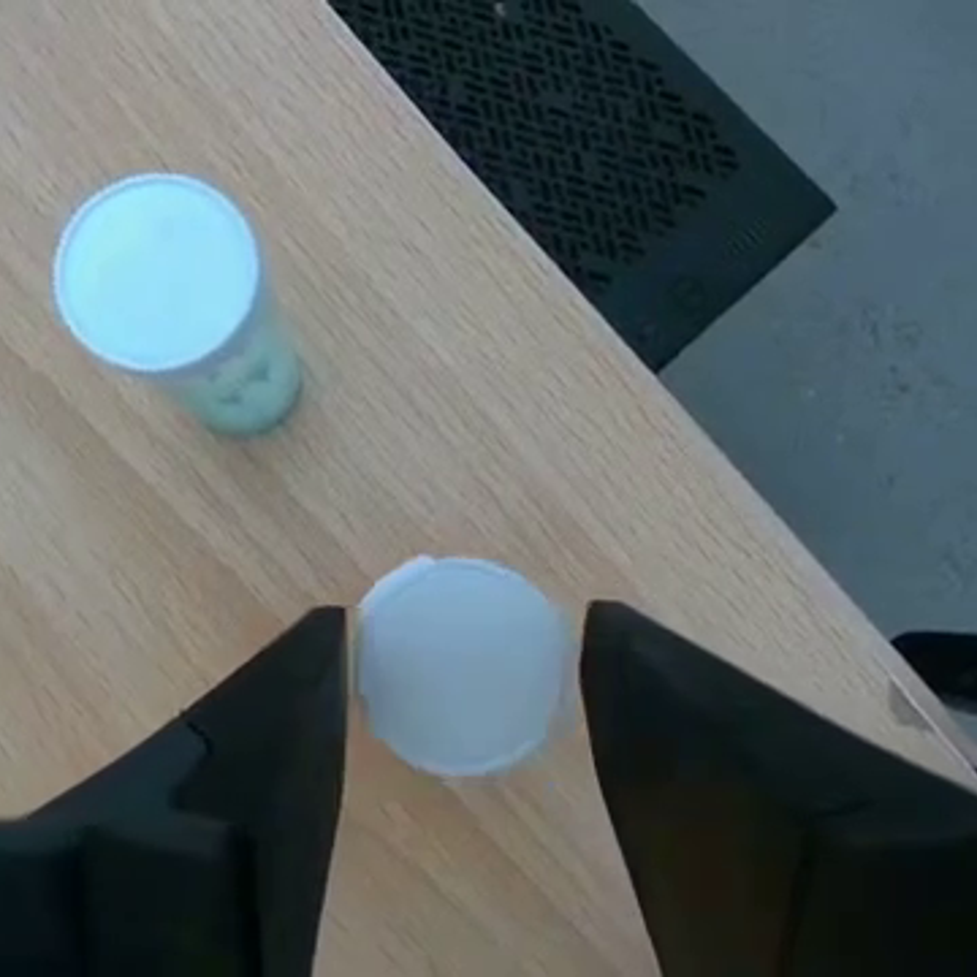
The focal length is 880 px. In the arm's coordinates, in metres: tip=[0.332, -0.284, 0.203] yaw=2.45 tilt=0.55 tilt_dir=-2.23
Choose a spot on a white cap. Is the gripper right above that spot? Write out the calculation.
White cap: at (454, 666)
Going straight down, the gripper lands at: (472, 641)
Gap right in the image ≈ -0.002 m
Gap up in the image ≈ -0.003 m
Image right, in the arm's axes = (cos(yaw), sin(yaw)) = (cos(2.45), sin(2.45)) = (-0.770, 0.638)
Image up, in the arm's axes = (-sin(yaw), cos(yaw)) = (-0.638, -0.770)
Move = gap right * image right + gap up * image up = -0.002 * (-0.770, 0.638) + (-0.003) * (-0.638, -0.770) = (0.003, 0.001) m
New position = tip + move = (0.332, -0.284) + (0.003, 0.001) = (0.335, -0.283) m
Distance to move = sqrt(0.003^2 + 0.001^2) = 0.003 m
Lined up (within 0.02 m)? 0.003 < 0.02, so yes
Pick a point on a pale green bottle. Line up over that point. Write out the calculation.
Pale green bottle: at (172, 286)
Going straight down, the gripper lands at: (472, 641)
Gap right in the image ≈ -0.038 m
Gap up in the image ≈ 0.044 m
Image right, in the arm's axes = (cos(yaw), sin(yaw)) = (cos(2.45), sin(2.45)) = (-0.770, 0.638)
Image up, in the arm's axes = (-sin(yaw), cos(yaw)) = (-0.638, -0.770)
Move = gap right * image right + gap up * image up = -0.038 * (-0.770, 0.638) + 0.044 * (-0.638, -0.770) = (0.001, -0.058) m
New position = tip + move = (0.332, -0.284) + (0.001, -0.058) = (0.333, -0.342) m
Distance to move = sqrt(0.001^2 + (-0.058)^2) = 0.058 m
Lined up before the move (within 0.02 m)? 0.058 >= 0.02, so no
